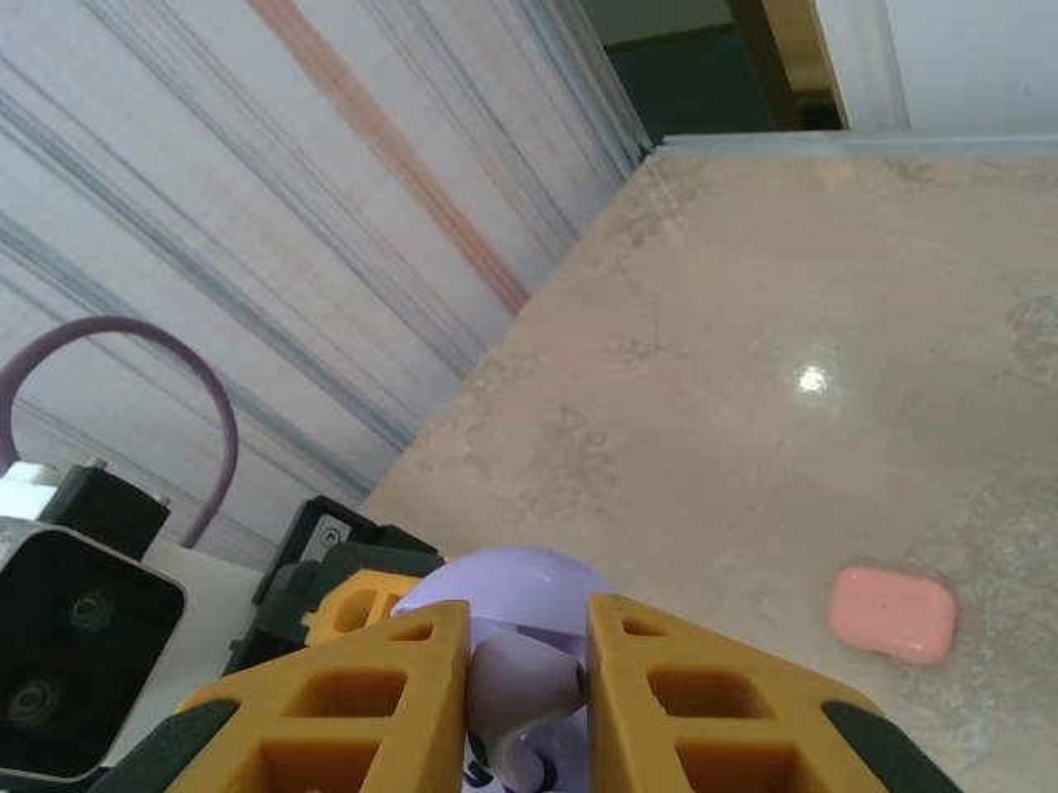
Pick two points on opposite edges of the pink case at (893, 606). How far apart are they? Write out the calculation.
True size ≈ 4.3 cm
Opposite edges: (884, 654), (900, 574)
Size in pixels = sqrt((900 - 884)^2 + (654 - 574)^2) = 82 px
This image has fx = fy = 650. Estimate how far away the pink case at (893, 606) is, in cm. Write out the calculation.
Distance from the camera = focal length * true size / size in pixels = 650 * 4.3 / 82 = 34.1 cm
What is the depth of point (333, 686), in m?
0.073
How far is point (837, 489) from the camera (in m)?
0.421
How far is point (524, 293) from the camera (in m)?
0.830
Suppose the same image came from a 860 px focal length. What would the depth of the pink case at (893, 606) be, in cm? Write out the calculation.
Distance from the camera = focal length * true size / size in pixels = 860 * 4.3 / 82 = 45.1 cm
